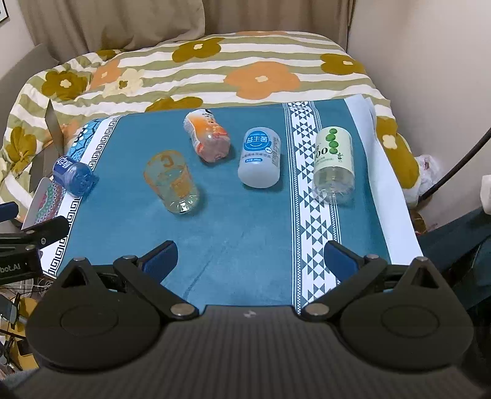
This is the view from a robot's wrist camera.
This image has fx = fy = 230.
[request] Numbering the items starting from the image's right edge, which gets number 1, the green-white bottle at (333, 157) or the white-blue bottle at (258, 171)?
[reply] The green-white bottle
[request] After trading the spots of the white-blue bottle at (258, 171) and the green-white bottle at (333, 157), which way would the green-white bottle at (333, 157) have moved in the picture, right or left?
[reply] Left
